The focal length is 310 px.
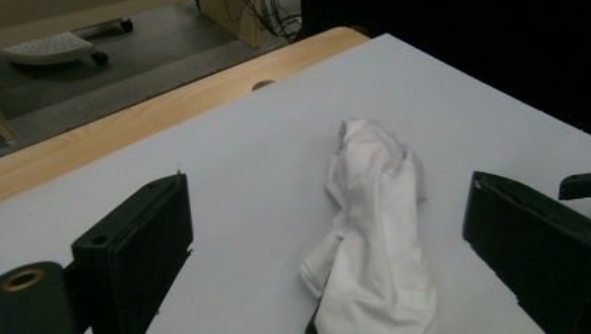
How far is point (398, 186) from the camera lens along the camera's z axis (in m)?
0.235

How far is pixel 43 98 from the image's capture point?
134.9cm

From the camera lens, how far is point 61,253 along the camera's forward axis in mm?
266

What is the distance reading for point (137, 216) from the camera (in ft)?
0.225

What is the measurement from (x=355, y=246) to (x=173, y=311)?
0.493 feet

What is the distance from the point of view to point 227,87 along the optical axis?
465 mm

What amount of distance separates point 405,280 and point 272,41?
1.710 metres

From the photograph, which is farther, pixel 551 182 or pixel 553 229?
pixel 551 182

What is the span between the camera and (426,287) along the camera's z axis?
212 mm

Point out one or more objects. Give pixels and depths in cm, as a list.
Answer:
- white garment (376, 232): 21.5 cm

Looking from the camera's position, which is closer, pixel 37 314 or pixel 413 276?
pixel 37 314

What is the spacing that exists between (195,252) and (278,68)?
1.096 feet

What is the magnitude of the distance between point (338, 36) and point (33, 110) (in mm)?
1393

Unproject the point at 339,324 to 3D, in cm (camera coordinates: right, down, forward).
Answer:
(2.8, 10.0, 19.5)

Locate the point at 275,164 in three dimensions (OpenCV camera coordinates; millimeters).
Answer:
(-22, -3, 343)

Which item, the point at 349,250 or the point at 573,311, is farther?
the point at 349,250

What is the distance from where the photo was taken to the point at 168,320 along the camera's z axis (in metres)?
0.235

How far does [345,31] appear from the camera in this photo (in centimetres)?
59.3
